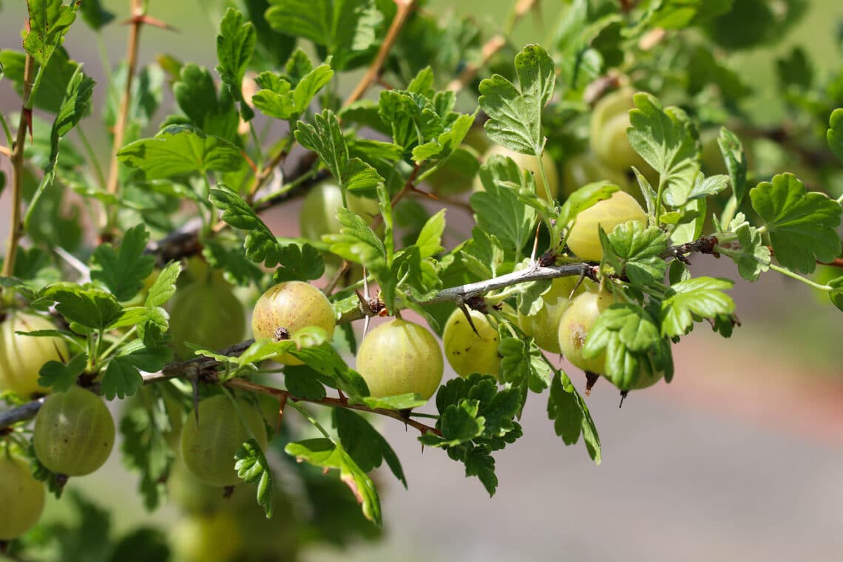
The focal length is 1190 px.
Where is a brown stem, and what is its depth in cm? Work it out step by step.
Location: (331, 404)
Edge pixels: (227, 381), (441, 432)
Size in the image = √((441 - 227)² + (432 - 381)²) = 220 px
True size ≈ 4.3 cm
Distance = focal length · true size / size in the image = 1190 · 4.3 / 220 = 23.3 cm
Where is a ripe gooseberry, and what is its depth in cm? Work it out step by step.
Location: (219, 438)
Edge pixels: (196, 476), (242, 400)
Size in the image = √((242 - 196)² + (476 - 400)²) = 89 px
True size ≈ 1.8 cm
Distance = focal length · true size / size in the image = 1190 · 1.8 / 89 = 24.1 cm
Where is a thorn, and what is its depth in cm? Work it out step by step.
Location: (149, 22)
Edge pixels: (120, 22), (178, 29)
Size in the image = √((178 - 120)² + (29 - 22)²) = 58 px
True size ≈ 1.5 cm
Distance = focal length · true size / size in the image = 1190 · 1.5 / 58 = 30.8 cm
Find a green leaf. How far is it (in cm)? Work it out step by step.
Location: (63, 127)
Edge pixels: (26, 223), (80, 66)
Size in the image = √((80 - 26)² + (223 - 66)²) = 166 px
True size ≈ 3.2 cm
Distance = focal length · true size / size in the image = 1190 · 3.2 / 166 = 22.9 cm
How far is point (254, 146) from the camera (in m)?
0.296
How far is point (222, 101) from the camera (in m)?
0.262
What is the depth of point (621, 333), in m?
0.201
